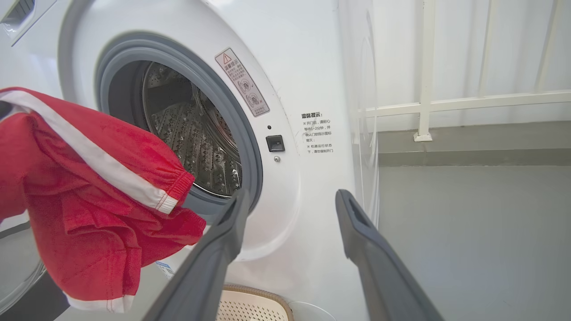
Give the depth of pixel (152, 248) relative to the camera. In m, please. 0.244 m.
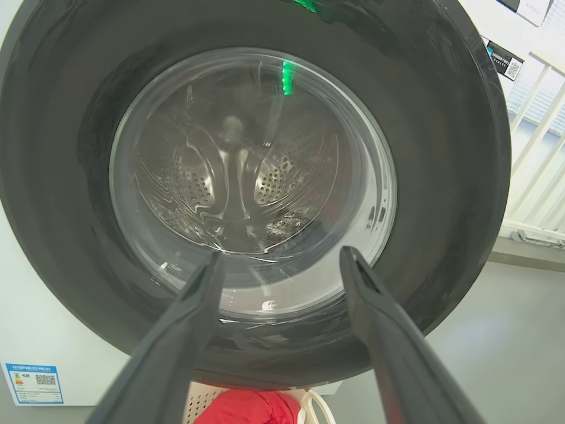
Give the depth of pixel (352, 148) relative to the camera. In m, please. 0.329 m.
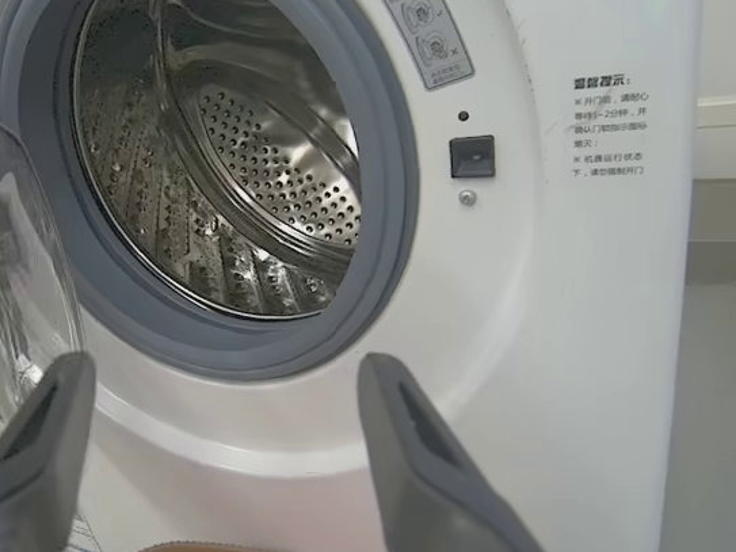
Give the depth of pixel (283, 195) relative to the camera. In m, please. 0.749 m.
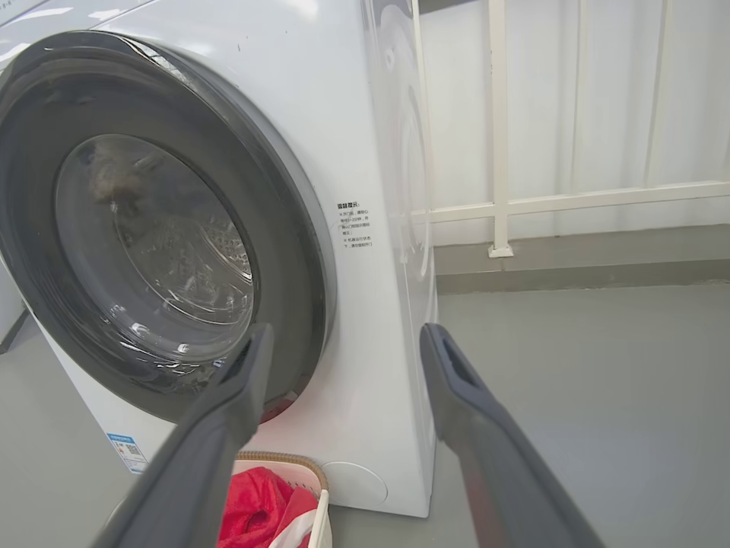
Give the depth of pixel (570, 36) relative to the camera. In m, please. 0.904 m.
